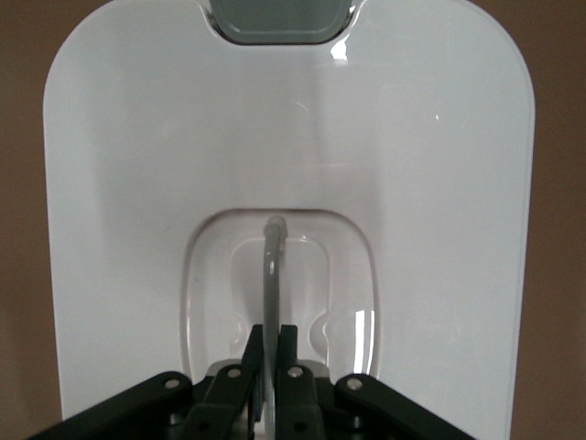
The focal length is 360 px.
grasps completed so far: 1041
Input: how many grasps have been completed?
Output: 1041 grasps
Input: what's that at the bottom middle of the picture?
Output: a black robot gripper
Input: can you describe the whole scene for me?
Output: a big glossy white panel with rounded corners fills most of the view, with a grey piece set into its top edge and a recessed area lower down with a thin upright grey bar in front of it. black gripper parts with visible screws reach in from the bottom. the background at the sides is plain brown.
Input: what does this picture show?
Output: a black gripper in front of a shiny white rounded panel with a grey piece at the top, against a brown background.
Input: For this image, determine the depth of pixel (402, 383).
Output: 6.7 in
Input: How far from the camera would you say pixel (288, 151) is?
Output: 6.2 in
Input: What's the range from the camera to the lid at (119, 228)?
Output: 6.6 in
